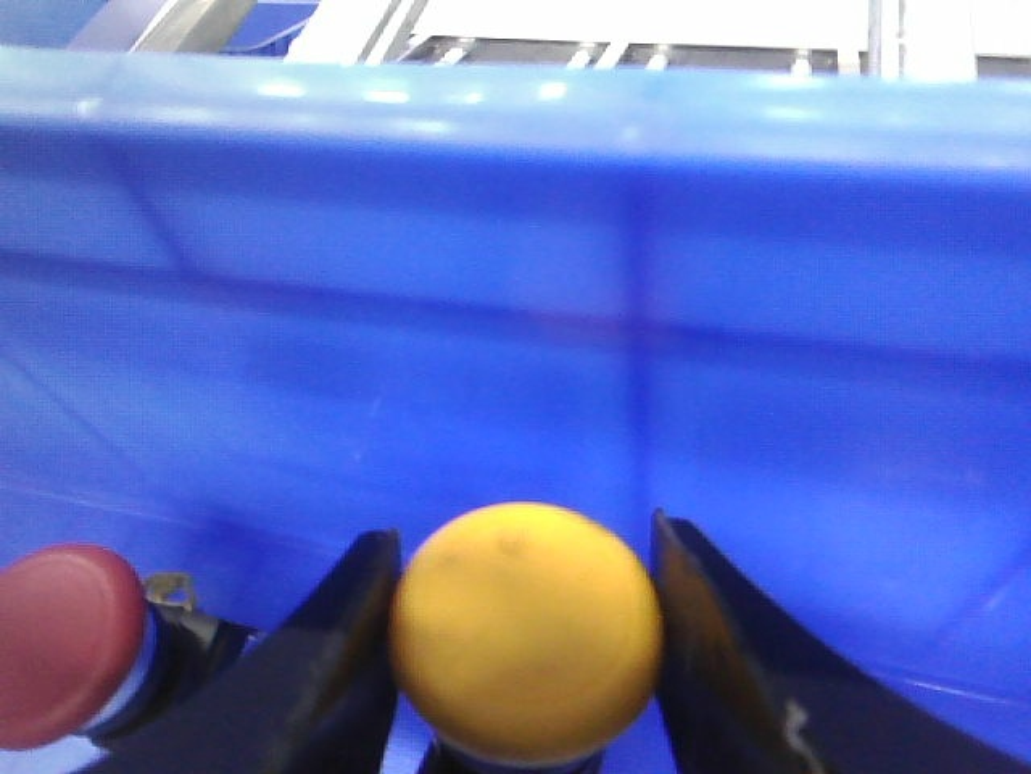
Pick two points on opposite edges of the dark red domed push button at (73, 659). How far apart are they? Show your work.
Actual span ≈ 3.5 cm
Endpoints: (73, 545), (73, 731)
Span in pixels = 731 - 545 = 186 px
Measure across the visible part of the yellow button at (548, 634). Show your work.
Actual span ≈ 3.4 cm
Endpoints: (390, 634), (661, 634)
Span in pixels = 661 - 390 = 271 px
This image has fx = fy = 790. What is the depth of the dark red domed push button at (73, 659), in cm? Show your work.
Distance = focal length * actual span / span in pixels = 790 * 3.5 / 186 = 14.9 cm
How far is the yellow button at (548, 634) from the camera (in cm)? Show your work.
Distance = focal length * actual span / span in pixels = 790 * 3.4 / 271 = 9.9 cm
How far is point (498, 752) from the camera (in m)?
0.090
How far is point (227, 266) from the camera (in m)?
0.128
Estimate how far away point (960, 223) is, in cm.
8.9
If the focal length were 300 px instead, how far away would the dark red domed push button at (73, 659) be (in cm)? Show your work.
Distance = focal length * actual span / span in pixels = 300 * 3.5 / 186 = 5.6 cm
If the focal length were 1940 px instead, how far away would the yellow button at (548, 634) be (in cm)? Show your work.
Distance = focal length * actual span / span in pixels = 1940 * 3.4 / 271 = 24.3 cm
